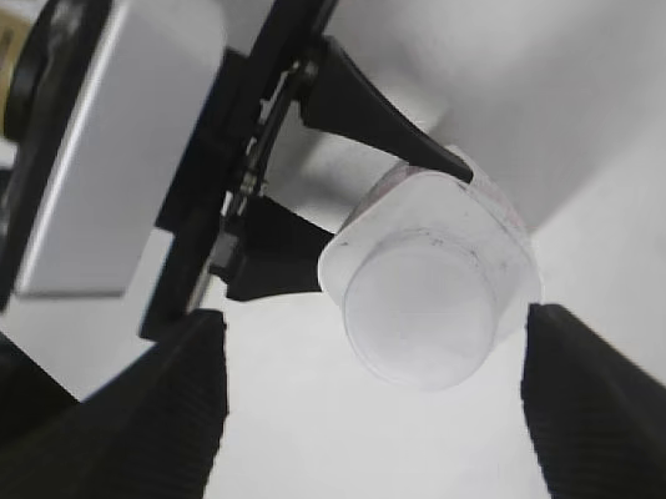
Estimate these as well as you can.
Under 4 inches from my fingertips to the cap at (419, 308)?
yes
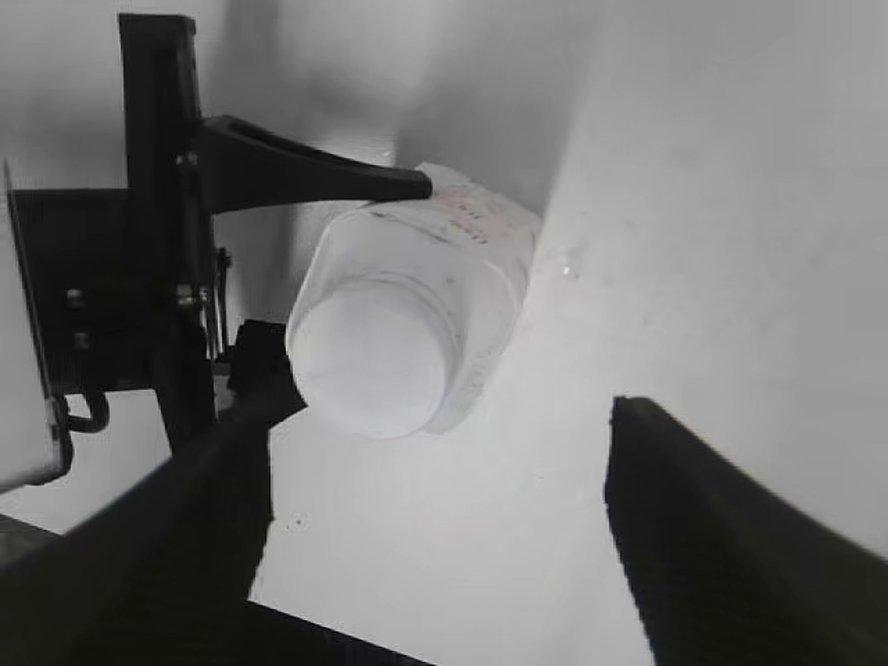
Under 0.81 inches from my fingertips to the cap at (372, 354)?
no
